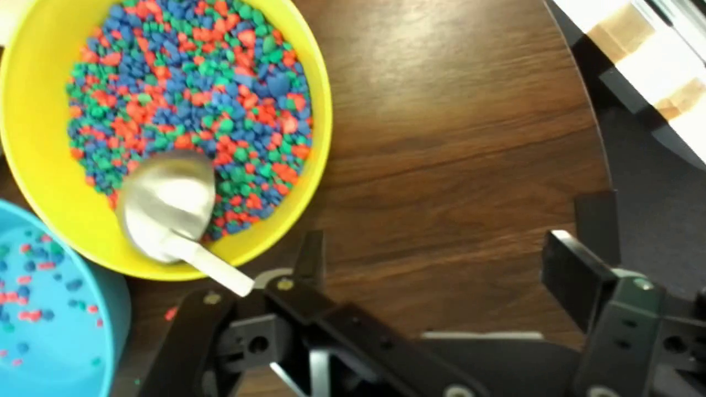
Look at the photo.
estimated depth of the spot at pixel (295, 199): 23.6 centimeters
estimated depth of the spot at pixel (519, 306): 29.7 centimeters
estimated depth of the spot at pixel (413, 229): 29.2 centimeters
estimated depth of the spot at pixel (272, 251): 30.6 centimeters
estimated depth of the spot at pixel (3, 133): 22.3 centimeters
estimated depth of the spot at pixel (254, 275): 31.1 centimeters
